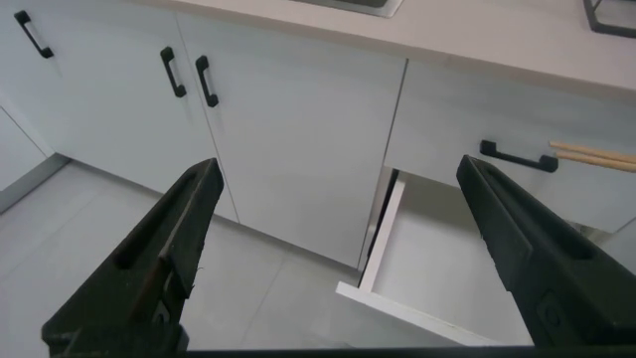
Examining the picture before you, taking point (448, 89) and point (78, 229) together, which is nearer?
point (448, 89)

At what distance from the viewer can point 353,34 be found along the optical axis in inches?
16.33

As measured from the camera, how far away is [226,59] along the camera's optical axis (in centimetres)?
53.6

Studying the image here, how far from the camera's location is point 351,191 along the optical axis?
0.658 metres

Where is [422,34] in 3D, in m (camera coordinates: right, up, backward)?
(0.148, 0.194, -0.424)

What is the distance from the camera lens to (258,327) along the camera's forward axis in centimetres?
87.2

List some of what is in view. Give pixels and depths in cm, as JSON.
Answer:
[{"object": "drawer", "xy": [447, 268], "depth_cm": 63.0}]

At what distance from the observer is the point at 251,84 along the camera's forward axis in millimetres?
553

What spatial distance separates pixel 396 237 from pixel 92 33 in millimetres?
713

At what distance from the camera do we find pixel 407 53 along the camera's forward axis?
40.1 cm

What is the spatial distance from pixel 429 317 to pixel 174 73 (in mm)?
585

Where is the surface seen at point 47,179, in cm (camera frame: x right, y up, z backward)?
(-93.9, 0.7, -116.0)

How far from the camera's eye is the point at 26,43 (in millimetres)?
731

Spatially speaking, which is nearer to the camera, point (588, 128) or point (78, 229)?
point (588, 128)

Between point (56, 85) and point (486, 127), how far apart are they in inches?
37.82

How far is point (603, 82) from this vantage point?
14.05 inches

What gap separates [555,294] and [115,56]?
0.768 metres
